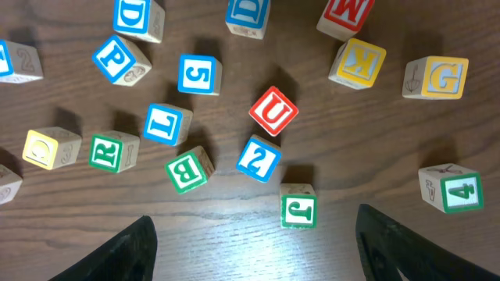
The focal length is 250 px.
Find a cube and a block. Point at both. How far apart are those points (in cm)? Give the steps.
Cube: at (122, 62), depth ≈ 21.1 cm
Block: at (450, 182), depth ≈ 20.1 cm
Offset in the image plane ≈ 28.5 cm
Depth offset = 21.1 − 20.1 = 1.0 cm
Straight-line distance = √(offset in the image plane² + depth offset²) = √(28.5² + 1.0²) = 28.5 cm
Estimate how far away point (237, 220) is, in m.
0.253
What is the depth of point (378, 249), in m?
0.079
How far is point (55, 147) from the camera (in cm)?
22.6
